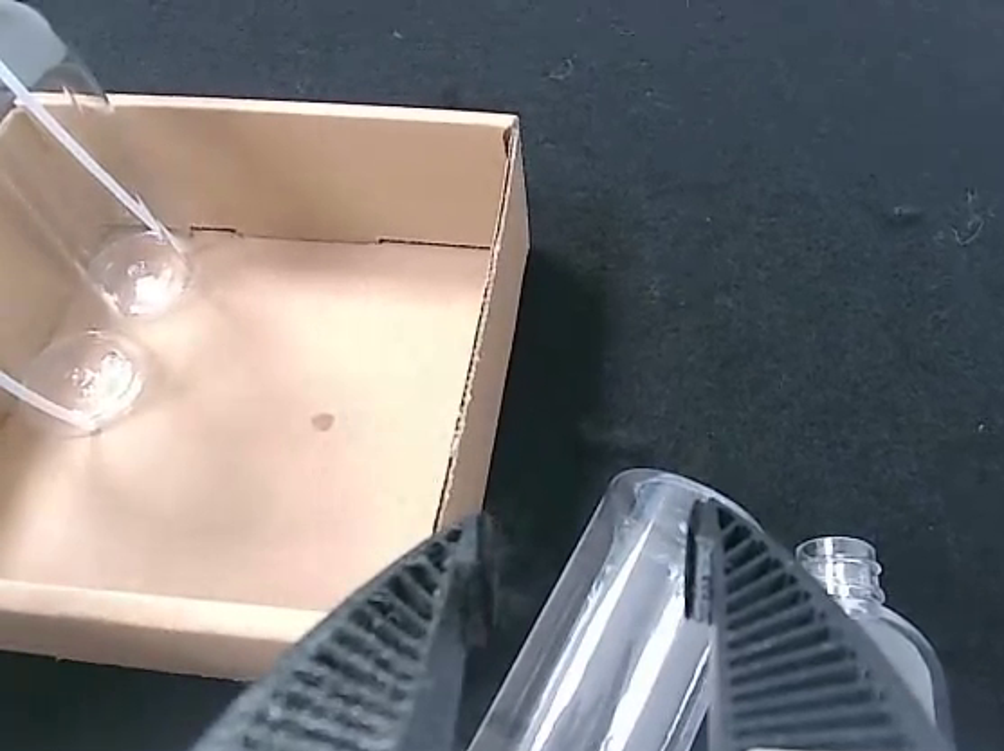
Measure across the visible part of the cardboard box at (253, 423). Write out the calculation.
Physical size ≈ 15.1 cm
Opposite edges: (226, 676), (288, 103)
Size in pixels = √((288 - 226)² + (676 - 103)²) = 576 px
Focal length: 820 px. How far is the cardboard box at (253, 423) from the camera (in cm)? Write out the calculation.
Depth = focal length · physical size / size in pixels = 820 · 15.1 / 576 = 21.5 cm
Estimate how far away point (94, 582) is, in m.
0.216
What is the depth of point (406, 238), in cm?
26.4
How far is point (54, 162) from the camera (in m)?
0.229
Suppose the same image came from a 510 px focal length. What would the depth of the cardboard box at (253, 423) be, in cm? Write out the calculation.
Depth = focal length · physical size / size in pixels = 510 · 15.1 / 576 = 13.4 cm
